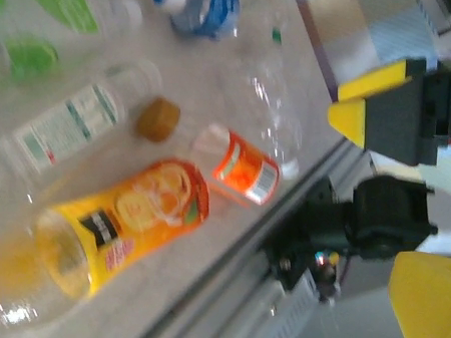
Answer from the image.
gripper to the white-label bottle near <59, 131>: go left or go right?
Left, that's it.
Say whether the orange juice bottle near <109, 234> is left of the gripper. Yes or no?
yes
